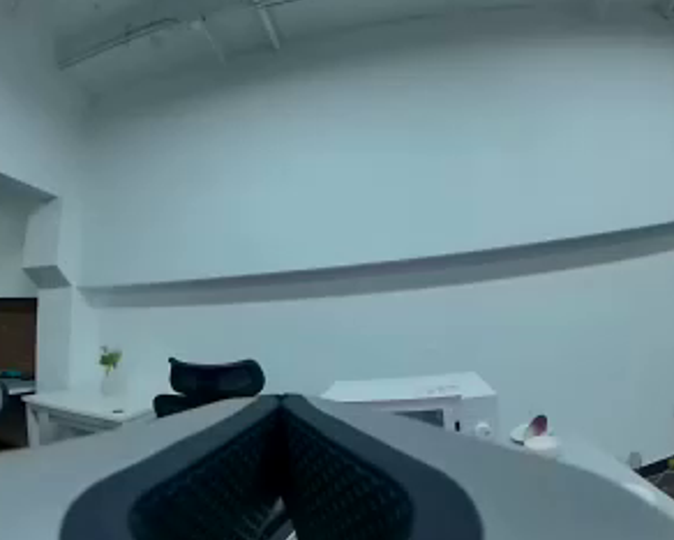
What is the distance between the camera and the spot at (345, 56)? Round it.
2.0 m
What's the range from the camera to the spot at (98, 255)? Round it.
2.1 m
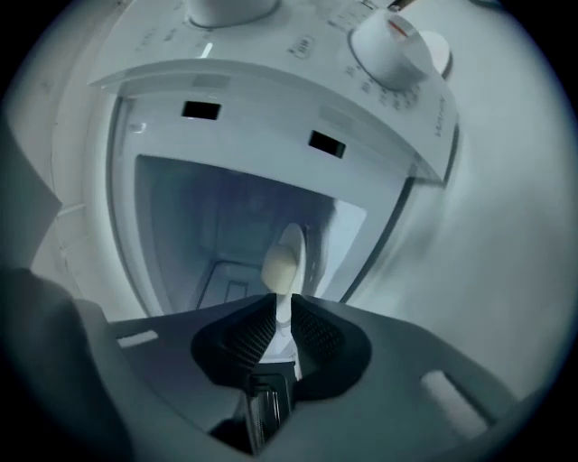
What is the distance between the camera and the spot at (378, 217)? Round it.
0.1 m
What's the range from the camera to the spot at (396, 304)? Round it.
0.1 m
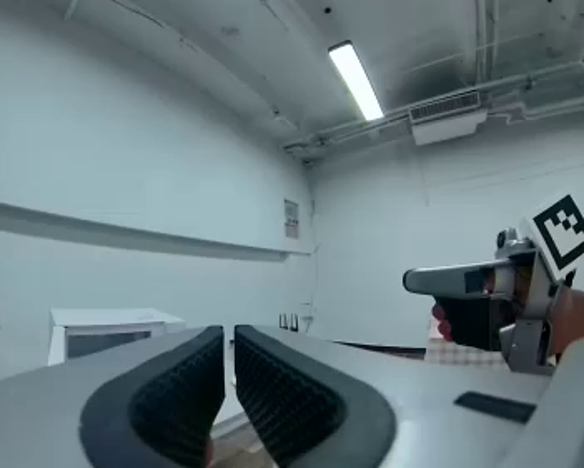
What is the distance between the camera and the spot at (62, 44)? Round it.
1.0 m
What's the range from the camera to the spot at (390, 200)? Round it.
3.7 m
